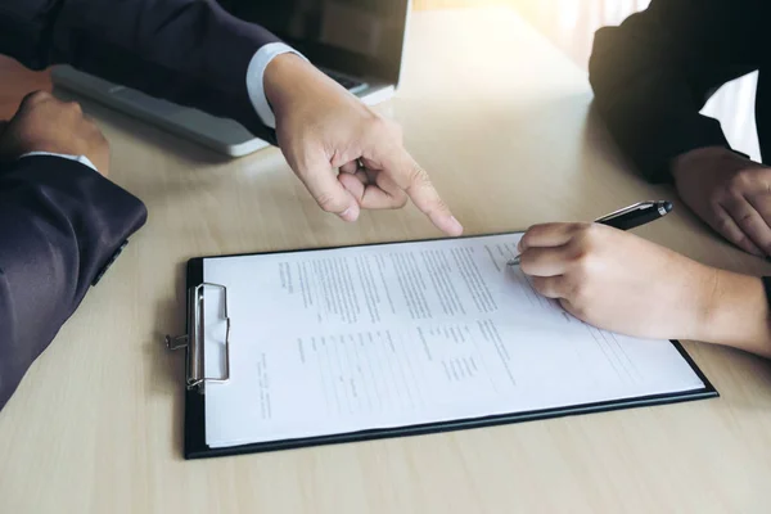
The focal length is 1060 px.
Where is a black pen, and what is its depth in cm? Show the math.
Location: (629, 217)
Endpoints: (508, 262), (671, 203)
Span in pixels = sqrt((671 - 508)^2 + (262 - 203)^2) = 173 px
Actual span: about 11.6 cm
Depth = focal length * actual span / span in pixels = 1060 * 11.6 / 173 = 71.1 cm
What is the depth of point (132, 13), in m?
0.805
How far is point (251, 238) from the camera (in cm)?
74.3
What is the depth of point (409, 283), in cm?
69.2
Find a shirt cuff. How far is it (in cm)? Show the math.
Location: (260, 76)
Endpoints: (262, 122), (270, 43)
Span in pixels = sqrt((270 - 262)^2 + (122 - 43)^2) = 79 px
Actual span: about 5.9 cm
Depth = focal length * actual span / span in pixels = 1060 * 5.9 / 79 = 79.2 cm
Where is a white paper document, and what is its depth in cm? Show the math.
Location: (407, 342)
Endpoints: (207, 338), (673, 346)
Span in pixels = sqrt((673 - 207)^2 + (346 - 338)^2) = 466 px
Actual span: about 28.2 cm
Depth = focal length * actual span / span in pixels = 1060 * 28.2 / 466 = 64.1 cm
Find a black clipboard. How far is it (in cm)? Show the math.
Location: (420, 429)
Endpoints: (189, 379), (717, 395)
Span in pixels = sqrt((717 - 189)^2 + (395 - 379)^2) = 528 px
Actual span: about 30.2 cm
Depth = focal length * actual span / span in pixels = 1060 * 30.2 / 528 = 60.6 cm
